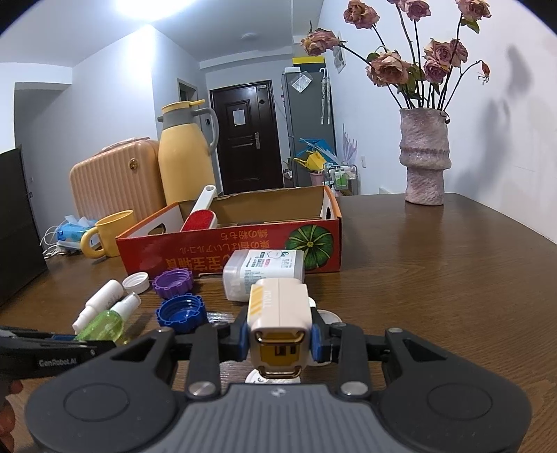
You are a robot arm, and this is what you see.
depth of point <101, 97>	221.2 cm
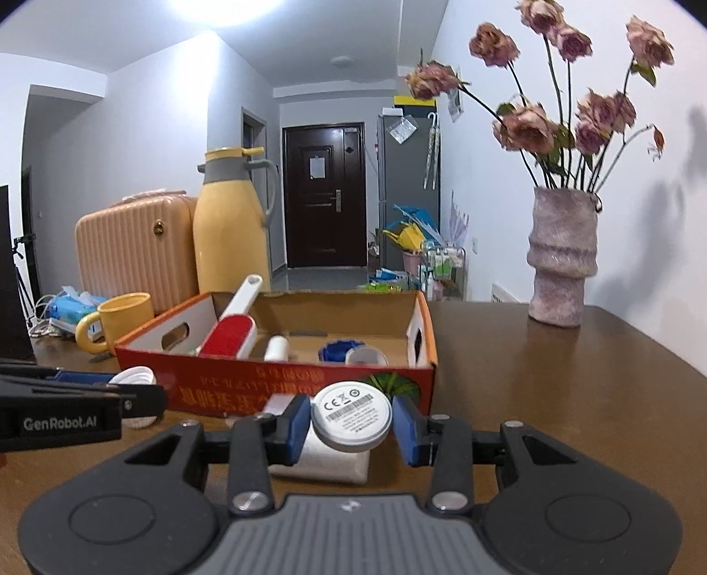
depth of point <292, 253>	497.3 cm
